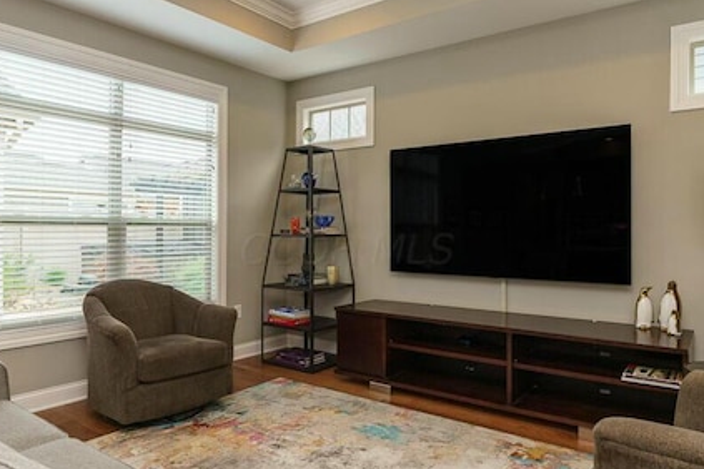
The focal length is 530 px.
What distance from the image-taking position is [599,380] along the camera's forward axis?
2953 millimetres

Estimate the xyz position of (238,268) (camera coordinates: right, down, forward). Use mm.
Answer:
(-1015, 310, 4723)

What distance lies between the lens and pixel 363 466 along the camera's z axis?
259 cm

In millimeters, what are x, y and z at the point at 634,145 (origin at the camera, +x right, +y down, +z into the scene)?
(1798, -562, 3395)

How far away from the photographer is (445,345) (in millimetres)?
3735

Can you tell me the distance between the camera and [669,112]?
3.28 metres

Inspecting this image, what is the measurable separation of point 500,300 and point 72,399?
3.07m

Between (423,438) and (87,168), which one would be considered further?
(87,168)

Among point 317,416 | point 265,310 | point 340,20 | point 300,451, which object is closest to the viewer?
point 300,451

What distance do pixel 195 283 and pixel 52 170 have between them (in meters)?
1.42

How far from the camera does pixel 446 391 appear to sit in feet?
11.6

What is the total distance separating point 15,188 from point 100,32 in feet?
4.10

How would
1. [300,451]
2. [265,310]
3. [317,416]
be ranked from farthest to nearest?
[265,310]
[317,416]
[300,451]

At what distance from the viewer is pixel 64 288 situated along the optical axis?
11.6 ft

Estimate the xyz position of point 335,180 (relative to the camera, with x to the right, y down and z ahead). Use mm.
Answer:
(-154, -490, 4858)

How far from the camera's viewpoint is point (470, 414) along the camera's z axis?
3341 millimetres

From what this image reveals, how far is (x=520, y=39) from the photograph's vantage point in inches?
151

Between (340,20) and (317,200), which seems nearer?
(340,20)

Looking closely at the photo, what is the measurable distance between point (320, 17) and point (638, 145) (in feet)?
8.01

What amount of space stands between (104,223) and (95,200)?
17 cm

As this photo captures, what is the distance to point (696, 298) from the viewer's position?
3.17 meters

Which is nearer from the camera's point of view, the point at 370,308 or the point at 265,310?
the point at 370,308

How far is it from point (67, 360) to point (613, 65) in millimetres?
4115
